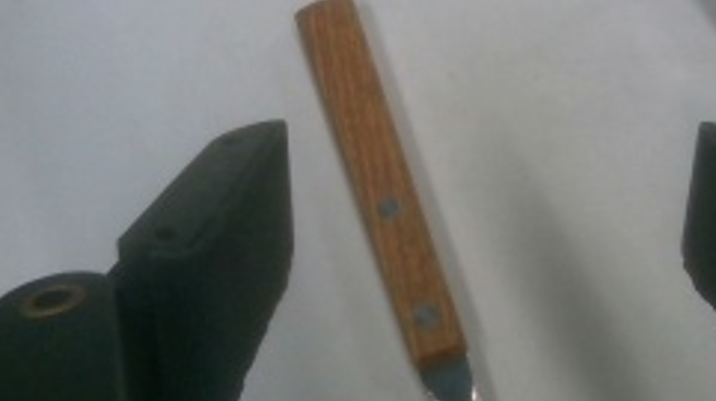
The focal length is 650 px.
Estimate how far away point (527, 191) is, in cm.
16.3
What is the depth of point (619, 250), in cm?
15.7
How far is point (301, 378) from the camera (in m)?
0.157
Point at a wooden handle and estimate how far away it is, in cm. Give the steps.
Position in the image: (331, 31)
Opposite edges: (321, 0), (441, 361)
Apparent size = sqrt((441 - 321)^2 + (361 - 0)^2) = 380 px
True size: about 9.7 cm
Depth = focal length * true size / apparent size = 650 * 9.7 / 380 = 16.6 cm
